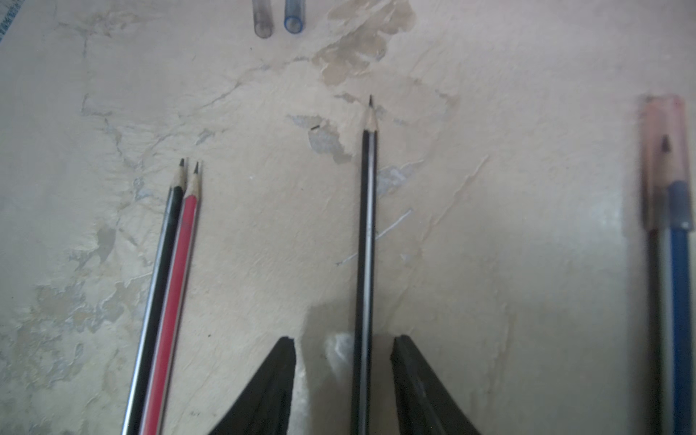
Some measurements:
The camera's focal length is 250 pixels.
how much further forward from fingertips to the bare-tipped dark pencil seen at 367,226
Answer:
3.5 cm
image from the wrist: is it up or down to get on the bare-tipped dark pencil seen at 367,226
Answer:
up
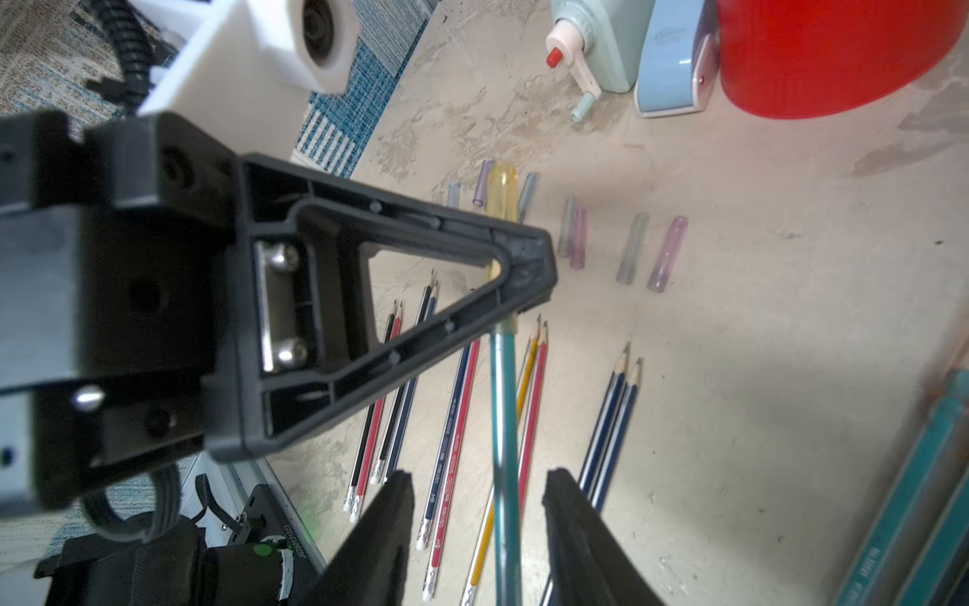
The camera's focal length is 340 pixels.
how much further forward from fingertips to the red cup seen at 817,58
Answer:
15.1 cm
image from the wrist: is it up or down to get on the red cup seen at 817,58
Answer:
up
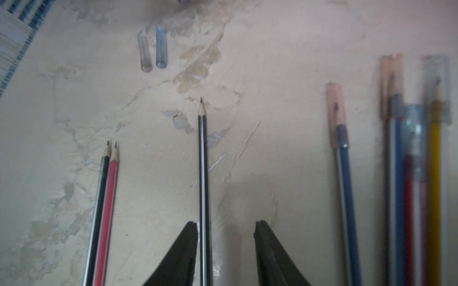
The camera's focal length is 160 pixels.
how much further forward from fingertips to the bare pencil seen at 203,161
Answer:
5.7 cm
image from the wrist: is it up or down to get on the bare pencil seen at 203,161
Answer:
up
